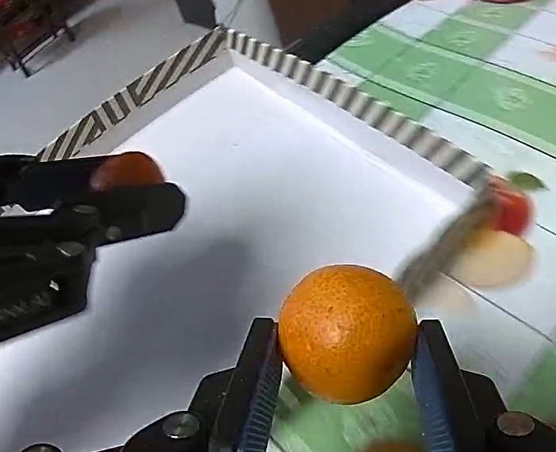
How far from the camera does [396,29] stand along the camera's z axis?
34.9 cm

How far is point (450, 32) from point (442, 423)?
322mm

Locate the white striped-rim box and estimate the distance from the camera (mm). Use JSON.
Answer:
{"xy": [362, 113], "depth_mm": 249}

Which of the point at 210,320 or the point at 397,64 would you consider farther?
the point at 397,64

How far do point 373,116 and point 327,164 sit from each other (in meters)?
0.038

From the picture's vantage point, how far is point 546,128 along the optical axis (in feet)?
0.802

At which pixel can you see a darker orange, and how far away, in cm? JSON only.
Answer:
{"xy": [125, 171], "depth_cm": 18.4}

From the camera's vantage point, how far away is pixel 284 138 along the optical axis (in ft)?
0.935

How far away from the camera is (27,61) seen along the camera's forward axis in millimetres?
2857

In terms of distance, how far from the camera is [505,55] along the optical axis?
295 mm

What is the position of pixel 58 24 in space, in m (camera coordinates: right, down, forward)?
(-1.505, -1.308, 2.830)

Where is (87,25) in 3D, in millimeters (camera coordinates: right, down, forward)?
(-1289, -1286, 2857)

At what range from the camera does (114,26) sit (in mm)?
2655

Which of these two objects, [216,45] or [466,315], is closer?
[466,315]

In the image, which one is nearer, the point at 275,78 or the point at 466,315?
the point at 466,315

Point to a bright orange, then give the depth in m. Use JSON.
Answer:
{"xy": [347, 332], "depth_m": 0.118}

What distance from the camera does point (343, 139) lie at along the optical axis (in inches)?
10.64

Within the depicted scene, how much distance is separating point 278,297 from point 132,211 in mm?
89

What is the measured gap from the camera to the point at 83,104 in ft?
6.912

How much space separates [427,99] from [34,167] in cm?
22.9
